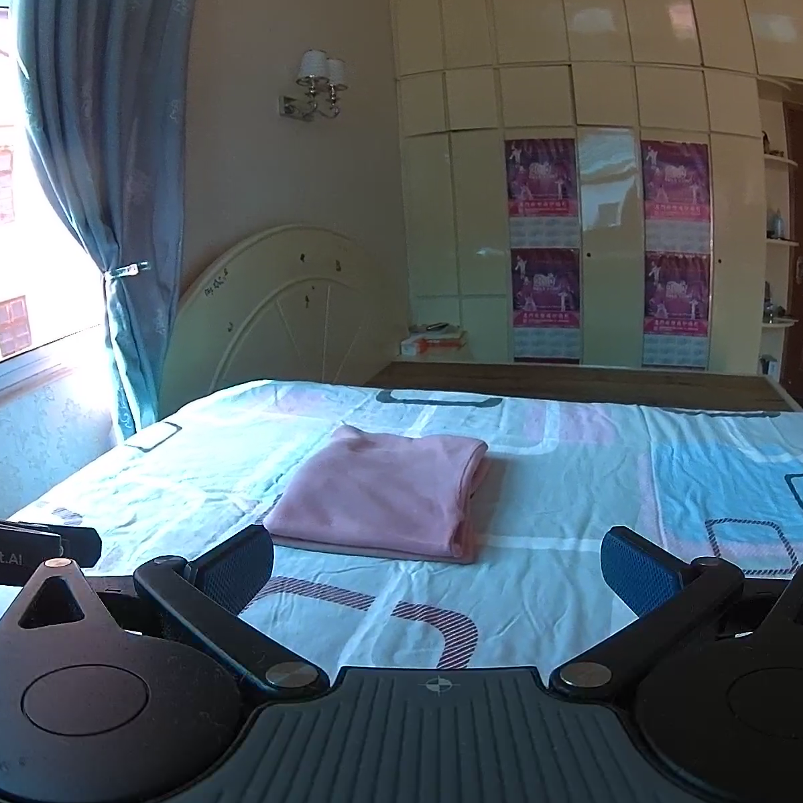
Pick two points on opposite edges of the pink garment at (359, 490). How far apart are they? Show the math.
Actual span ~ 23.2 cm
Endpoints: (288, 484), (469, 501)
Span in the image = sqrt((469 - 288)**2 + (501 - 484)**2) = 182 px
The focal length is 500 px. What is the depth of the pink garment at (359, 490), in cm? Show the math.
Distance from the camera = focal length * actual span / span in the image = 500 * 23.2 / 182 = 63.7 cm
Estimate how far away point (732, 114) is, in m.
2.09
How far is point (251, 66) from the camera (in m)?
1.38
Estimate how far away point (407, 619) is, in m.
0.44
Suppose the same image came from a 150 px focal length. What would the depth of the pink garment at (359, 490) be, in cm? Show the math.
Distance from the camera = focal length * actual span / span in the image = 150 * 23.2 / 182 = 19.1 cm
